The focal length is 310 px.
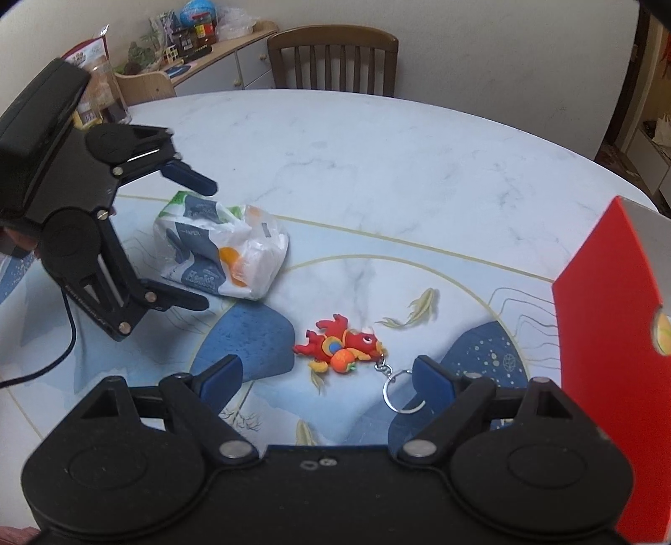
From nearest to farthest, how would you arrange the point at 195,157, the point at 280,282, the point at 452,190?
the point at 280,282
the point at 452,190
the point at 195,157

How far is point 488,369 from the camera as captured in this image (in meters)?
0.189

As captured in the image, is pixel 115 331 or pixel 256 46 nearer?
pixel 115 331

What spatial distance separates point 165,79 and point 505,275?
742 mm

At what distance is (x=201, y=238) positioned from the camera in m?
0.212

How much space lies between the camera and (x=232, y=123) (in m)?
0.404

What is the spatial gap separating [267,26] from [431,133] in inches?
36.54

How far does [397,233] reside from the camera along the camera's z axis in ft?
0.852

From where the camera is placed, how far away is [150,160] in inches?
7.74

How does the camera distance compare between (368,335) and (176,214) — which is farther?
(176,214)

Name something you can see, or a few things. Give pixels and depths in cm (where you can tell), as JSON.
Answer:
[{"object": "tissue pack", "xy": [222, 251], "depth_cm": 20.7}, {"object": "wooden chair", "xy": [331, 58], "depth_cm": 87.3}, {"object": "red dragon keychain", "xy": [342, 346], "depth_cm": 19.4}, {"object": "box", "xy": [608, 335]}]

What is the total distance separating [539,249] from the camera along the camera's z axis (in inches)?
9.57

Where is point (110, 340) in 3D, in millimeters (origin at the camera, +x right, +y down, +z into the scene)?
(-189, 46, 217)

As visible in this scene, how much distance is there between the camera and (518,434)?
0.055m

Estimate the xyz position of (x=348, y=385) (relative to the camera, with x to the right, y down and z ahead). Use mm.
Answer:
(12, 62, 192)

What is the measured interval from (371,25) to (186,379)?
1132 millimetres

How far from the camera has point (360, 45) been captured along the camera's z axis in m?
0.775

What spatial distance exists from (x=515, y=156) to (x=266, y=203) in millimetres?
316
